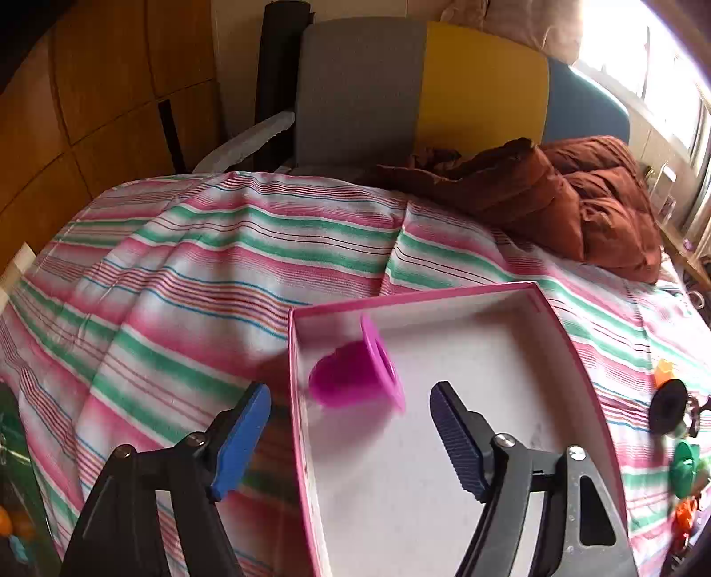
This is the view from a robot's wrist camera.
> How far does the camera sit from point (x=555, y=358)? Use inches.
6.1
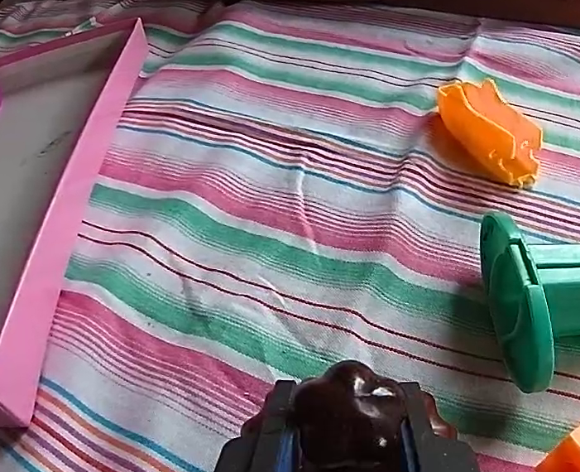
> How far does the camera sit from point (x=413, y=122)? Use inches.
10.7
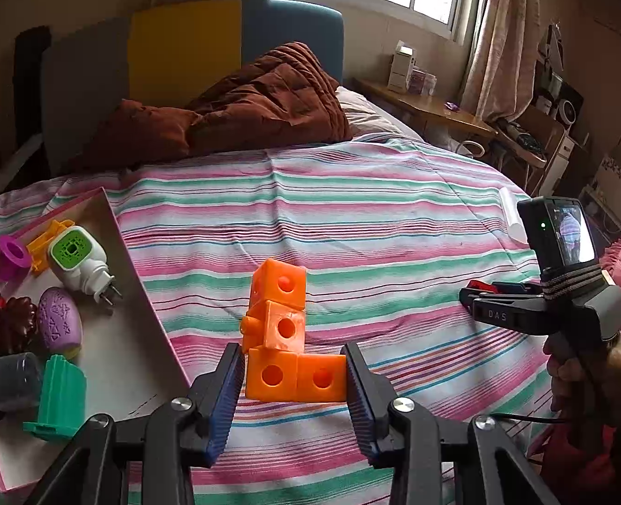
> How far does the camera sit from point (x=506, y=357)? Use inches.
8.8
